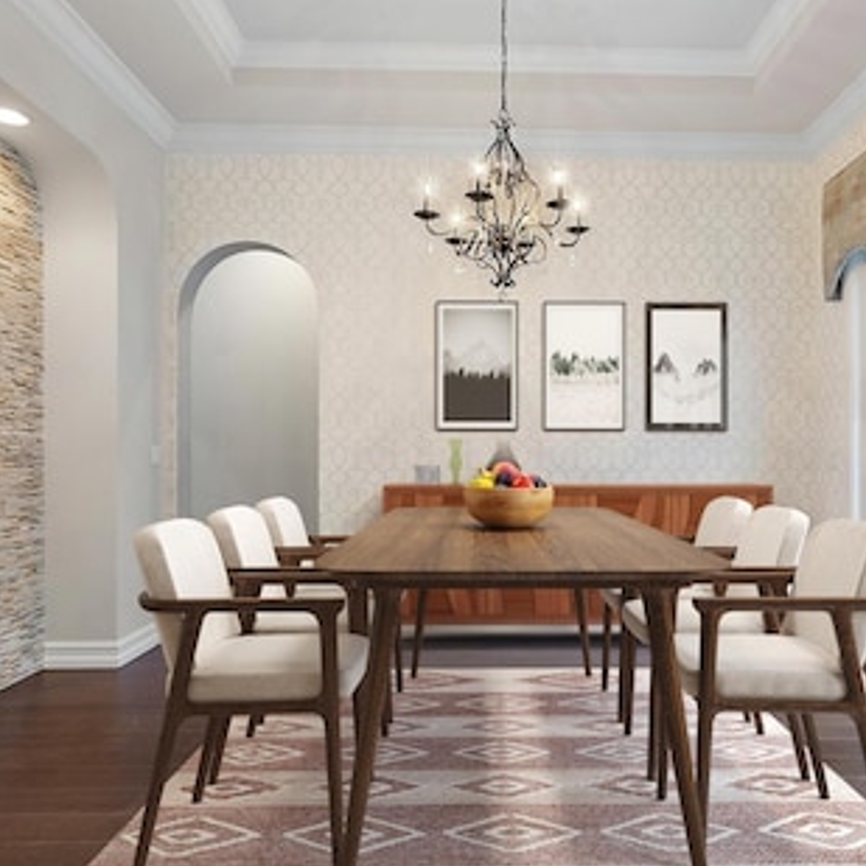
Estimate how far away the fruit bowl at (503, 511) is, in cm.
327.3
